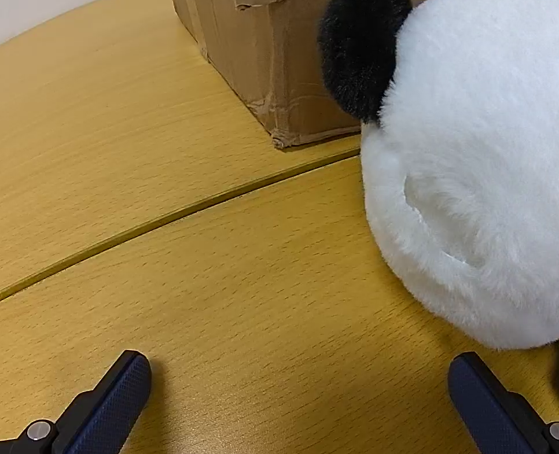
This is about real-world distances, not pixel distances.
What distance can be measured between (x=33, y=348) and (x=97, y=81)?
0.251 meters

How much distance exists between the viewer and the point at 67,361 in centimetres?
11.9

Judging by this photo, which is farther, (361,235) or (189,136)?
(189,136)

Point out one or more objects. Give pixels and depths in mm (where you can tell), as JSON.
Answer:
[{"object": "round yellow wooden table", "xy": [132, 199], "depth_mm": 174}, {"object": "shallow brown cardboard box", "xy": [260, 43]}]

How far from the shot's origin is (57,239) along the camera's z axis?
0.528 ft

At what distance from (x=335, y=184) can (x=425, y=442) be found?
0.406 ft

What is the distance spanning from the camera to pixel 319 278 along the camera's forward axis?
0.140 meters

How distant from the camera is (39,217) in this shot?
172 mm

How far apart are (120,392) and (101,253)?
0.278ft

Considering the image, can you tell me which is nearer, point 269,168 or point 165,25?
point 269,168

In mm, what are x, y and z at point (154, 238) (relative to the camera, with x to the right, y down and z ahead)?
(-58, 5, 158)

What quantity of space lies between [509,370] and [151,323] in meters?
0.142

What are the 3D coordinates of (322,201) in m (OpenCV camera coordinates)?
(0.020, -0.012, 0.167)

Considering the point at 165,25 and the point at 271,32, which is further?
the point at 165,25

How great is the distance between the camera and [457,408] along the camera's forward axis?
93 mm

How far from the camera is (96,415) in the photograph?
7.2 centimetres

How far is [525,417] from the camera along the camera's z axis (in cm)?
6.2

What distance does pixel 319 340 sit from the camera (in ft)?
0.404
